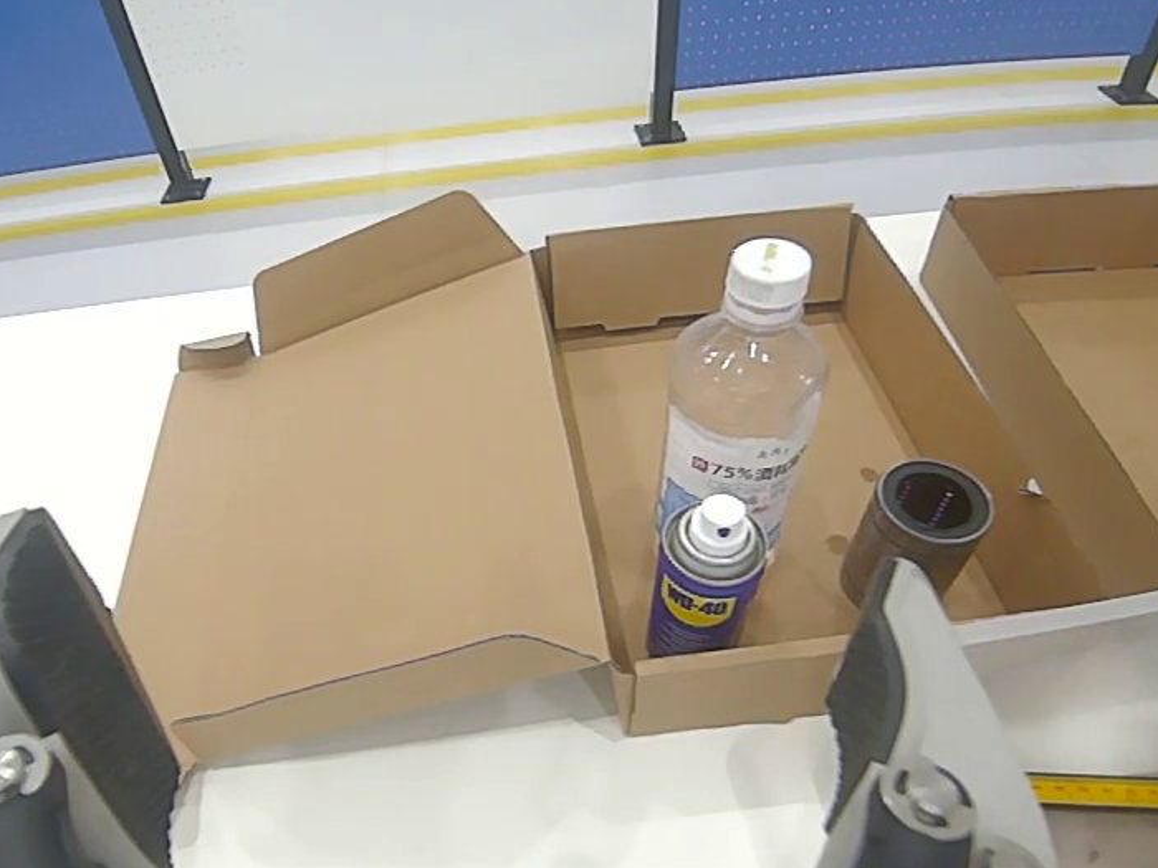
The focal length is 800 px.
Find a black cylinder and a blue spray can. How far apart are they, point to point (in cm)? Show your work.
Black cylinder: pixel (920, 534), depth ≈ 34.8 cm
Blue spray can: pixel (702, 586), depth ≈ 32.3 cm
Difference in the image plane ≈ 10.7 cm
Depth difference = 34.8 − 32.3 = 2.5 cm
Total distance = √(difference in the image plane² + depth difference²) = √(10.7² + 2.5²) = 11.0 cm
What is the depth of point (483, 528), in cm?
39.4
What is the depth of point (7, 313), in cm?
210.6
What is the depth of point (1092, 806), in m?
0.329
